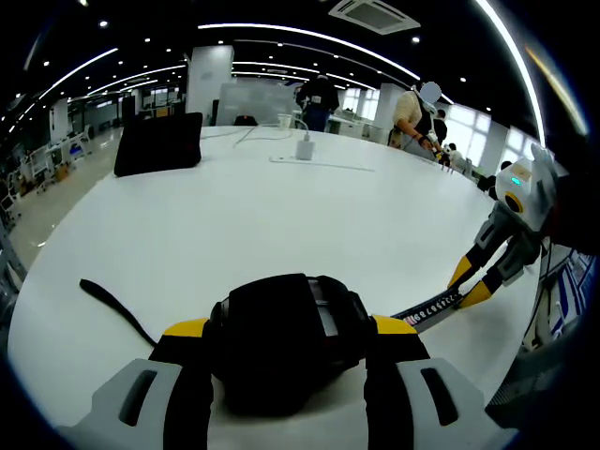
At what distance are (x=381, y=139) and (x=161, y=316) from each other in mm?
5669

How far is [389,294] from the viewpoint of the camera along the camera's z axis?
0.19 metres

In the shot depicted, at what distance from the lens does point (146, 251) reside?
7.14 inches

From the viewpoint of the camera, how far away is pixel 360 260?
22.9 cm

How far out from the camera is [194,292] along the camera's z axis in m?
0.16

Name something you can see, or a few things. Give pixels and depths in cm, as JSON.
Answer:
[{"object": "black tape measure case", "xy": [286, 338], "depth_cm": 7.0}]

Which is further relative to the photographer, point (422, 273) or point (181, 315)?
point (422, 273)

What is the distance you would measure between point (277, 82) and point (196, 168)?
6.38 metres

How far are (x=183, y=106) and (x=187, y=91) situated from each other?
2.173 feet

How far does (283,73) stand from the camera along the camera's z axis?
476.7cm

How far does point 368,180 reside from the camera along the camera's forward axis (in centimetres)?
47.2

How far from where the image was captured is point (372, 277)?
209 millimetres

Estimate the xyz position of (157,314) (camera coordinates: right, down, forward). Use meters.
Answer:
(-0.120, 0.074, 0.129)

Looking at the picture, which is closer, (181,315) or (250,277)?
(181,315)

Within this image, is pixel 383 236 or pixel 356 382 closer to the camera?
pixel 356 382

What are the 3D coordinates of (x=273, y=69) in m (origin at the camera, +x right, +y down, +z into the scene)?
(-0.685, -4.914, 4.654)

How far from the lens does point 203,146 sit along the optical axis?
54.1 centimetres

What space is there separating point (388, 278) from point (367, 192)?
0.24m
